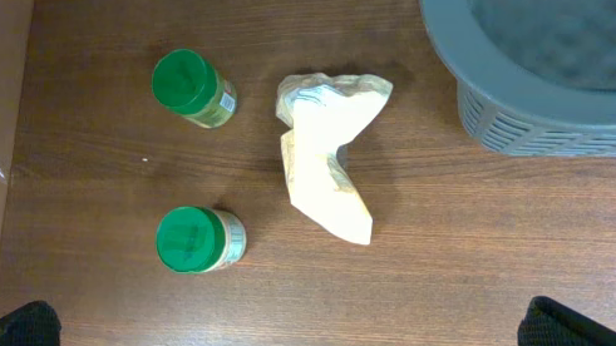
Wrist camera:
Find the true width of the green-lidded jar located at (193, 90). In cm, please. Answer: 6.1 cm
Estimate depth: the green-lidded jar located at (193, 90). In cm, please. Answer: 42.5 cm
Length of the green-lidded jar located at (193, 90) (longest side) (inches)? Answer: 3.9 in
